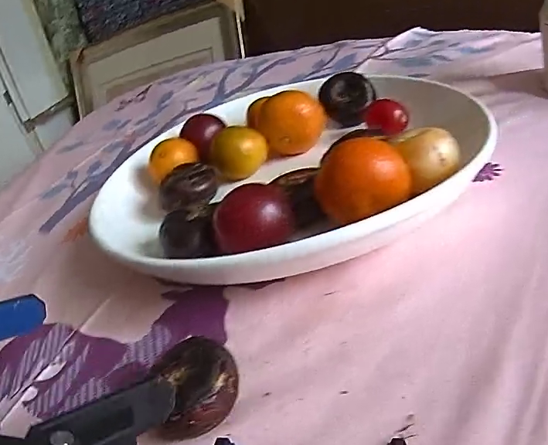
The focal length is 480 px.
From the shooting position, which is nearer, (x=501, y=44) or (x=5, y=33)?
(x=501, y=44)

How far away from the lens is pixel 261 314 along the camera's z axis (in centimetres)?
22.2

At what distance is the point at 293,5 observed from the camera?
3.921 feet

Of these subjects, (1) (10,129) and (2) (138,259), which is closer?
(2) (138,259)

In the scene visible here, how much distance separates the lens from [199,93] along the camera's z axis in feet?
1.964

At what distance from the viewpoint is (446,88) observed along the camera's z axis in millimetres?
319

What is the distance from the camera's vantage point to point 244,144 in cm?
31.5

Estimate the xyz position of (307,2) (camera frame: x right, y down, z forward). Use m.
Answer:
(0.075, -0.594, 1.178)

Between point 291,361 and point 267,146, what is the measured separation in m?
0.183

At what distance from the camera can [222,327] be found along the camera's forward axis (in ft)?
0.729

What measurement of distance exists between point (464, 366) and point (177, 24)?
135.0 cm

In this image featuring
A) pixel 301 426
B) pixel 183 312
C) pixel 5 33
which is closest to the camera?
pixel 301 426

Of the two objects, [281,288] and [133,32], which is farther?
[133,32]

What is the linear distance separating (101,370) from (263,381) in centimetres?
9.1

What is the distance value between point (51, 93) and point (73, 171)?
120.3 centimetres

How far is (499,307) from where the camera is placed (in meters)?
0.182

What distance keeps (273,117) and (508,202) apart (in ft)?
0.535

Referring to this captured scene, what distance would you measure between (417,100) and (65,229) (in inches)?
11.81

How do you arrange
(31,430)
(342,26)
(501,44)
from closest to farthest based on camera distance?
(31,430)
(501,44)
(342,26)

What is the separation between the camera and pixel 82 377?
8.73 inches

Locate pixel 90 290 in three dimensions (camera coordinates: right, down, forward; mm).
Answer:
(-117, 39, 288)

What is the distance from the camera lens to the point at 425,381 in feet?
0.536

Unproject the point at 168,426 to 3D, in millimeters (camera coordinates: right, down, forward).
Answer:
(-41, 74, 163)
